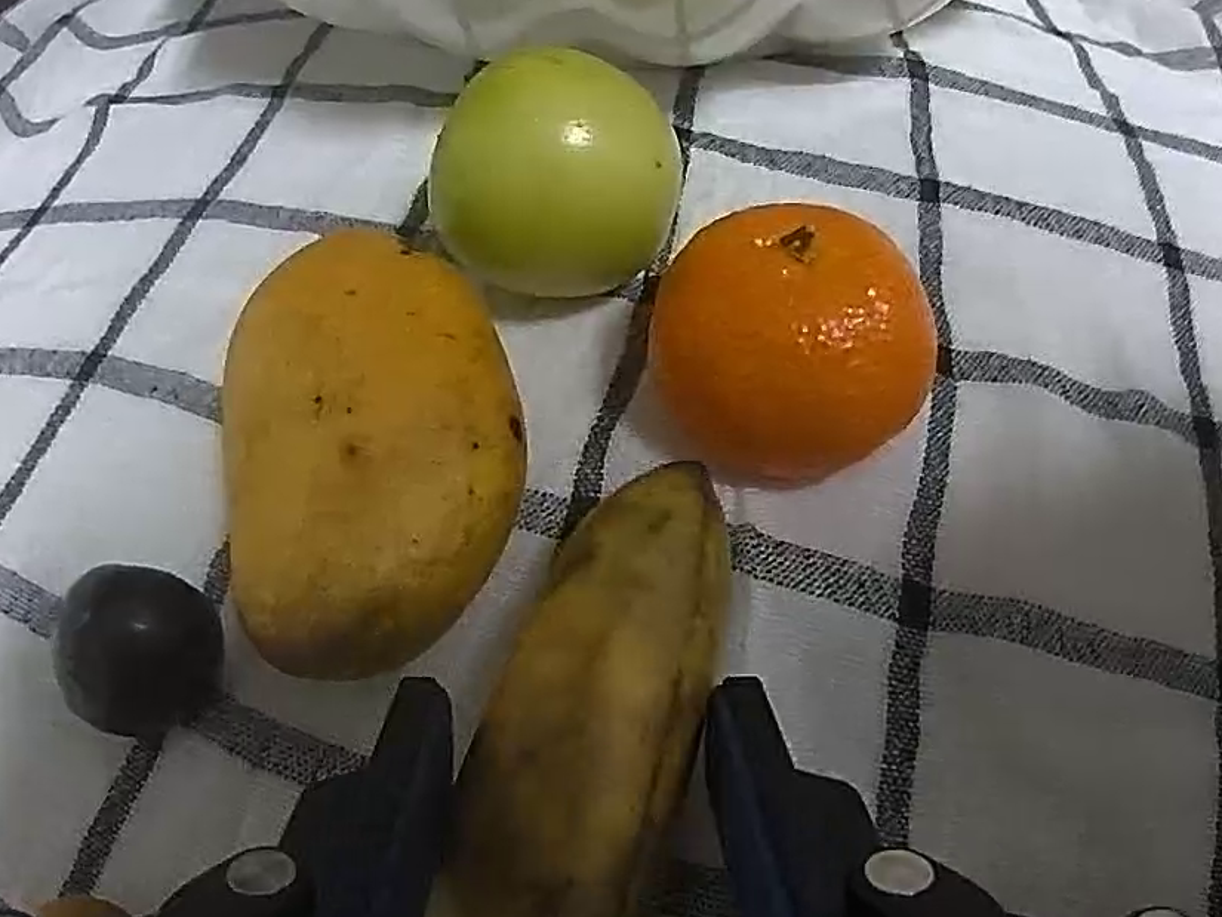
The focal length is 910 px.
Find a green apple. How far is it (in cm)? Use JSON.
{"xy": [556, 171], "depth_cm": 15.1}
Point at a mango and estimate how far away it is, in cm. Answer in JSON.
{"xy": [368, 445], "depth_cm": 12.7}
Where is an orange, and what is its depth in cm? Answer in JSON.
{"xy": [793, 341], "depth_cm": 13.2}
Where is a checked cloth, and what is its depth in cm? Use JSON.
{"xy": [1108, 356], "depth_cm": 16.3}
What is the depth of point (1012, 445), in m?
0.15
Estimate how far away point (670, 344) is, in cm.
14.2
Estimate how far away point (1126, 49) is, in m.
0.23
